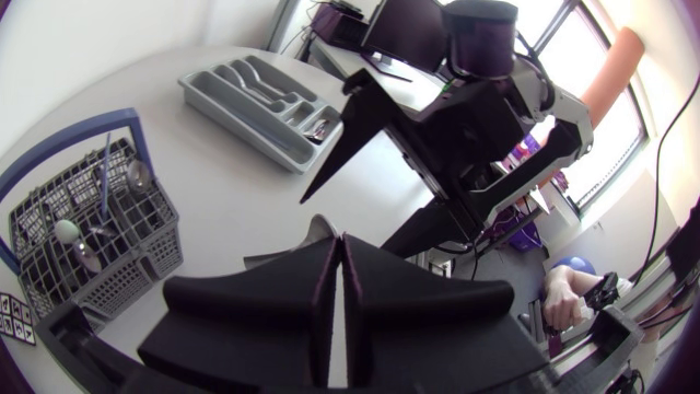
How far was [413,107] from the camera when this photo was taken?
1.123 meters

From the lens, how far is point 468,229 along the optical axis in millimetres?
176

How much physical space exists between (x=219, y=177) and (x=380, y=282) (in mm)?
411

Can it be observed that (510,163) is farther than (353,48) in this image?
Yes

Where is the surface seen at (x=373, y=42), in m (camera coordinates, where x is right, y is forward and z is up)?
(0.169, 1.096, 0.679)

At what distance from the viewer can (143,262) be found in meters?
0.198

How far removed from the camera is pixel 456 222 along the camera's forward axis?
17.2 cm

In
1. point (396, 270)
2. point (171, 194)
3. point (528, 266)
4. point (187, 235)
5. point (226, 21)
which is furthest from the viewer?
point (528, 266)

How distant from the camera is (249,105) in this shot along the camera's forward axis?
50.5cm

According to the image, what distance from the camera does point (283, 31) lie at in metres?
0.806

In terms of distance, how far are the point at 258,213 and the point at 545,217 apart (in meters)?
3.607

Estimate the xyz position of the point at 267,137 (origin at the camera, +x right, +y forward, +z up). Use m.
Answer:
(-0.157, 0.519, 0.090)

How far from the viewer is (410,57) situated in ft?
4.210

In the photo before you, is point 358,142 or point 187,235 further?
point 187,235

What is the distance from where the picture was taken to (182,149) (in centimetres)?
39.5

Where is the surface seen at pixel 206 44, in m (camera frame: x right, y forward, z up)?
(-0.526, 0.771, 0.529)

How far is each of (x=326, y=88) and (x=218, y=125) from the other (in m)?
0.453

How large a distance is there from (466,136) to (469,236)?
87mm

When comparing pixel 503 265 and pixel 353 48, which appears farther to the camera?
pixel 503 265

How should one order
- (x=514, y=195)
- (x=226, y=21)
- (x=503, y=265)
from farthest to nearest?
(x=503, y=265), (x=226, y=21), (x=514, y=195)

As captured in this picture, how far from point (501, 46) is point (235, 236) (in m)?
0.395

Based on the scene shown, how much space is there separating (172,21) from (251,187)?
636 mm

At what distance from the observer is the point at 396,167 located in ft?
2.233
